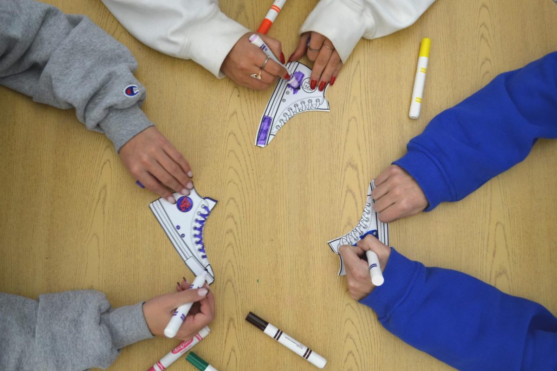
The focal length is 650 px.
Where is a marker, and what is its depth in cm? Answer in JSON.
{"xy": [420, 79], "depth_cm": 104.6}
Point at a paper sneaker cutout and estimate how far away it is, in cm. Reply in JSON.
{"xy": [186, 228], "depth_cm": 99.1}
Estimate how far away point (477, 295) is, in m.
0.951
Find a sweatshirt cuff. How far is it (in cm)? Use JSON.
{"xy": [392, 284], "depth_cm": 94.6}
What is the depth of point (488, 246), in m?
1.008
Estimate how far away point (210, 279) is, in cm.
98.1
